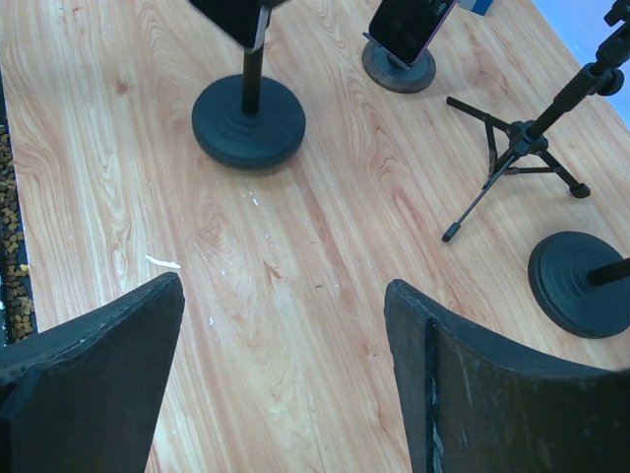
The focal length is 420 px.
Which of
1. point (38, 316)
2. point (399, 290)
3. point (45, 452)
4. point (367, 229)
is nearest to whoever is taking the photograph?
point (45, 452)

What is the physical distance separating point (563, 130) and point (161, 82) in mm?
487

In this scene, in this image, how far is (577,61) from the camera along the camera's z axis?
591 millimetres

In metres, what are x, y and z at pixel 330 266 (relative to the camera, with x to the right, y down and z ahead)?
(0.014, 0.029, 0.409)

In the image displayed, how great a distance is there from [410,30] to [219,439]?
43.5 cm

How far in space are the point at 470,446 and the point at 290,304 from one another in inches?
12.46

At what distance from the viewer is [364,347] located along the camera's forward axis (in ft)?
1.259

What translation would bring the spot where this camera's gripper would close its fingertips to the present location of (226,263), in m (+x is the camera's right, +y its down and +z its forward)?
(-0.071, 0.008, 0.243)

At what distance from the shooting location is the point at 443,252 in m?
0.436

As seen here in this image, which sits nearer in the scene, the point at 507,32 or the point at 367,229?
the point at 367,229

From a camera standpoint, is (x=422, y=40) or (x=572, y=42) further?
(x=572, y=42)

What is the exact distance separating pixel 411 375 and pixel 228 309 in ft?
0.930

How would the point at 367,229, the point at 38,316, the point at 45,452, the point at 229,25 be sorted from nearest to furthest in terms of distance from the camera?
1. the point at 45,452
2. the point at 229,25
3. the point at 38,316
4. the point at 367,229

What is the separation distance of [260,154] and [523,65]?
0.396 m

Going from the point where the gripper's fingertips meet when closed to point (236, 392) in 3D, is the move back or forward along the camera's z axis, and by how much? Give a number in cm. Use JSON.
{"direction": "forward", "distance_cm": 20.1}

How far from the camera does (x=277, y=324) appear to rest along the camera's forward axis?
1.240 ft

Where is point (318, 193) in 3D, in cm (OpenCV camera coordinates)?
(0.3, -4.4, 43.8)

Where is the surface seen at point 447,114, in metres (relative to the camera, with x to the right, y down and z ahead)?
(0.159, -0.146, 0.511)

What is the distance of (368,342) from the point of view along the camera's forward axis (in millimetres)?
386

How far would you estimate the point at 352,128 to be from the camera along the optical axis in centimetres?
47.9

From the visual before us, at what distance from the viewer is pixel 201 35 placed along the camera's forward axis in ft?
1.628

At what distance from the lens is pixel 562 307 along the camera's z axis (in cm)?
41.7

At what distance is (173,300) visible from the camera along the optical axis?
138 mm

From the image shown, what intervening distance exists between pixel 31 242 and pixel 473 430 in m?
0.410

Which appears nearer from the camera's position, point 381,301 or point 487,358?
point 487,358

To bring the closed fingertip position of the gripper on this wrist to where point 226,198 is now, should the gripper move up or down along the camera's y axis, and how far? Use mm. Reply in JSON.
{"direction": "up", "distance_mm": 55}

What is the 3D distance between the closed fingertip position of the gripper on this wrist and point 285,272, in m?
0.250
